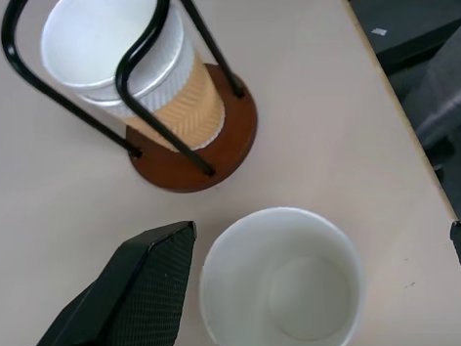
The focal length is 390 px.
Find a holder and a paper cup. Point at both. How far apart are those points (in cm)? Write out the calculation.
Holder: at (183, 171), depth ≈ 28.2 cm
Paper cup: at (283, 285), depth ≈ 25.2 cm
Gap in the image plane ≈ 10.7 cm
Depth gap = 28.2 − 25.2 = 3.0 cm
Straight-line distance = √(gap in the image plane² + depth gap²) = √(10.7² + 3.0²) = 11.1 cm
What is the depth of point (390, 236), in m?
0.25
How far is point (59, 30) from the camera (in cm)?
20.2
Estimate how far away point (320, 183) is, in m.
0.27
